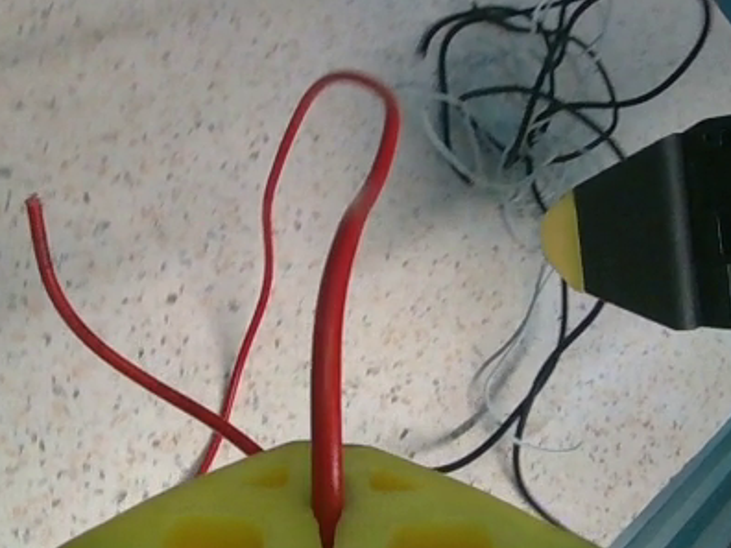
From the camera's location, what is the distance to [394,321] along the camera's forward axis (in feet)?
1.02

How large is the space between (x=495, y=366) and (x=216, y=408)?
133mm

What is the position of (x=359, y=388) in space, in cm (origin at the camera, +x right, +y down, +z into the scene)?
(-0.3, 4.6, 29.6)

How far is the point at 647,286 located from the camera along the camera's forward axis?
23.0 centimetres

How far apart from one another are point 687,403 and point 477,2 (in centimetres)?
24.1

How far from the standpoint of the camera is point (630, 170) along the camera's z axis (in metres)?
0.23

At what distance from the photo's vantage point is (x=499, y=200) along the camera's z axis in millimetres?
360

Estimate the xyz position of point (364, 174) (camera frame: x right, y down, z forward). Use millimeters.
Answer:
(-1, -45, 322)

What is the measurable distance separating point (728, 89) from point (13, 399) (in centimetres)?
47.2

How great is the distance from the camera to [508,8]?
1.297 ft

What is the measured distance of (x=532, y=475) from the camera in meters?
0.33

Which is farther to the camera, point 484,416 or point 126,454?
point 484,416

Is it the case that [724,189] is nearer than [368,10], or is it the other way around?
[724,189]

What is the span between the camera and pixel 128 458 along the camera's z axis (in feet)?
0.81

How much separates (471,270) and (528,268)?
36 millimetres

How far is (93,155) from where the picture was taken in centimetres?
26.1

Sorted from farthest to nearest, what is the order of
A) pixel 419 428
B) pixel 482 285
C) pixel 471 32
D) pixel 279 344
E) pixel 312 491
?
pixel 471 32, pixel 482 285, pixel 419 428, pixel 279 344, pixel 312 491
